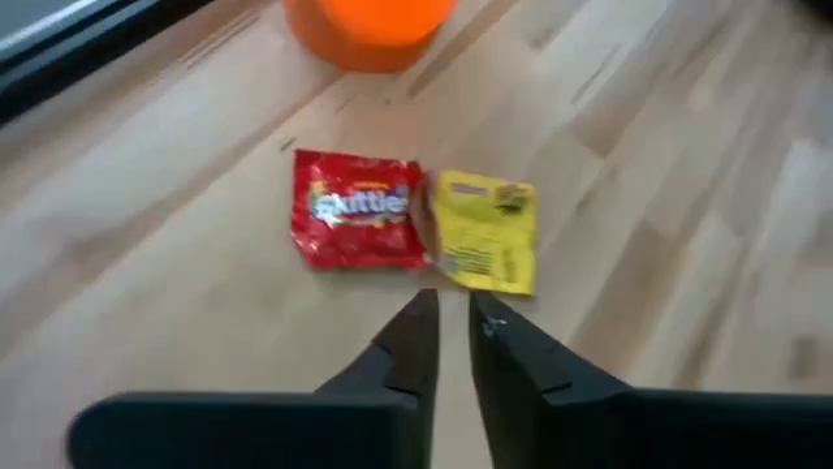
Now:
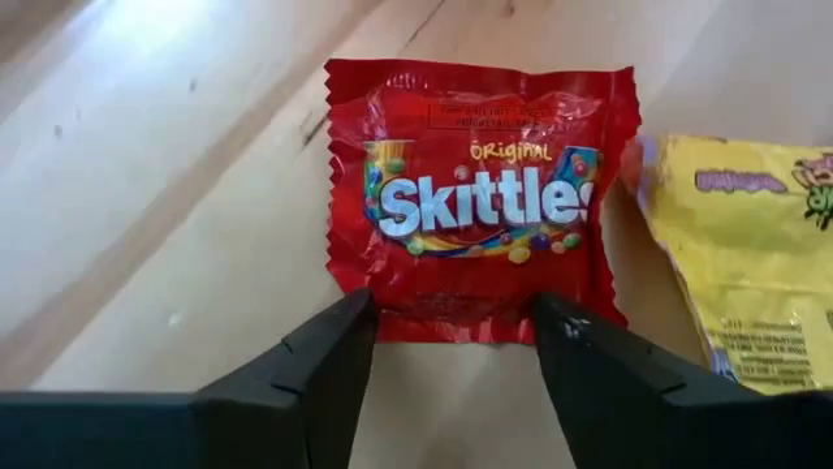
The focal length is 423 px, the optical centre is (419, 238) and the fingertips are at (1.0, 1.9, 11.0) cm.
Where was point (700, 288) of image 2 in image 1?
[450, 231]
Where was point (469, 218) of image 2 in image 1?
[355, 209]
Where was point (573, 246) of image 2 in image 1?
[400, 221]
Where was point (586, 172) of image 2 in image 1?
[403, 193]
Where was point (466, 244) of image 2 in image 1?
[354, 220]
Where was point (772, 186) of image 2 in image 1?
[484, 194]
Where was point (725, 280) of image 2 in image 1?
[461, 229]
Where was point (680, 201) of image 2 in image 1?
[445, 194]
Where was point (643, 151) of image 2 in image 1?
[434, 174]
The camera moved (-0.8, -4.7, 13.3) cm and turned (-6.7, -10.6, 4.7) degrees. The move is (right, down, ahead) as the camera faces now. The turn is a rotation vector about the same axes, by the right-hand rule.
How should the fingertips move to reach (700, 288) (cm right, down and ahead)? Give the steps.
In image 1: (450, 231)
Lens distortion: small
With the camera's turn undone = (450, 231) rotated by (6.7, 10.6, -4.7) degrees = (529, 174)
Parallax in x = 529 − 700 = -171 px
Pixels from centre = 529 − 419 = 110 px
Depth = (focal length × move right − pixels from centre × move ahead) / parallax = (423 × (-0.8) − 110 × 13.3) / (-171) = (-338.4 − 1463) / (-171) = -1801.4 / (-171) = 10.5 cm
Right of the camera = (x − centre x) × depth / focal length = (700 − 419) × 10.5 / 423 = 7.0 cm
Down from the camera = (y − centre y) × depth / focal length = (288 − 238) × 10.5 / 423 = 1.2 cm
Offset = (right, down, depth) − fingertips = (7.0, 1.2, 10.5) − (1.0, 1.9, 11.0) = (6.0, -0.7, -0.5) cm
Would closing now pinch that exact spot? no
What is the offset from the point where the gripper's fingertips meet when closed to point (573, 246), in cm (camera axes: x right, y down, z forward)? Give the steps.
In image 1: (400, 221)
Lens distortion: small
With the camera's turn undone = (400, 221) rotated by (6.7, 10.6, -4.7) degrees = (475, 169)
Parallax in x = 475 − 573 = -98 px
Pixels from centre = 475 − 419 = 56 px
Depth = (focal length × move right − pixels from centre × move ahead) / parallax = (423 × (-0.8) − 56 × 13.3) / (-98) = (-338.4 − 744.8) / (-98) = -1083.2 / (-98) = 11.1 cm
Right of the camera = (x − centre x) × depth / focal length = (573 − 419) × 11.1 / 423 = 4.0 cm
Down from the camera = (y − centre y) × depth / focal length = (246 − 238) × 11.1 / 423 = 0.2 cm
Offset = (right, down, depth) − fingertips = (4.0, 0.2, 11.1) − (1.0, 1.9, 11.0) = (3.0, -1.7, 0.1) cm
Would closing now pinch that exact spot? maybe
